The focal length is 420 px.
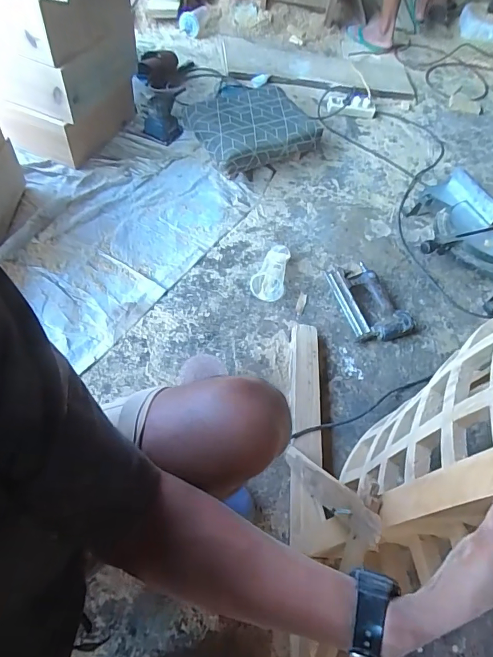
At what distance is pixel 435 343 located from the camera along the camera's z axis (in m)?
1.091

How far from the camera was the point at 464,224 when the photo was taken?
48.94 inches

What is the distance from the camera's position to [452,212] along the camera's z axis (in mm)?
1256

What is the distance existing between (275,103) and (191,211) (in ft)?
1.578

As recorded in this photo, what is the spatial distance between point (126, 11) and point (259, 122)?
539 millimetres

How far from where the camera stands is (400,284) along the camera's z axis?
1187 millimetres

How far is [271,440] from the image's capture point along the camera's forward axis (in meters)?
0.385

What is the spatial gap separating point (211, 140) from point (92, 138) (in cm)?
35.0

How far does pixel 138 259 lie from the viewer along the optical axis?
1104mm

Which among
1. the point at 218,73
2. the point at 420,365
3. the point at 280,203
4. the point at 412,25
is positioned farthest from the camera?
the point at 412,25

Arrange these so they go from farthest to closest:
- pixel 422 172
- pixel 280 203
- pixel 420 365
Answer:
pixel 422 172
pixel 280 203
pixel 420 365

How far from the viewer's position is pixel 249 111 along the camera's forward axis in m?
1.324

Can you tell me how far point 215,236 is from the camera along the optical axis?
119.5 centimetres

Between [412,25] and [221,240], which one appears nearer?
[221,240]

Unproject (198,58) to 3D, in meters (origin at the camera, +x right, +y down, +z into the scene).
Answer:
(-0.194, -1.091, 1.693)

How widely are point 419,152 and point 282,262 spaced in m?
0.831

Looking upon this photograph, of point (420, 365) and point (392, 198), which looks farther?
point (392, 198)

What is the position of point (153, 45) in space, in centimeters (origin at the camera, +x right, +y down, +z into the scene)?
(-39.0, -118.5, 175.9)

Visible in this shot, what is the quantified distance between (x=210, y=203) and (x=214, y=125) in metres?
0.243

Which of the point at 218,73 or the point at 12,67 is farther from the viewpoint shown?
the point at 218,73

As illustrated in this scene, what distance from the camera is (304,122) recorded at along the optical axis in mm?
1298

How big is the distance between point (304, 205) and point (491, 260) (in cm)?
56.1

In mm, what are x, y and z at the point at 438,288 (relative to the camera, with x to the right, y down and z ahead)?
(549, -114, 1192)
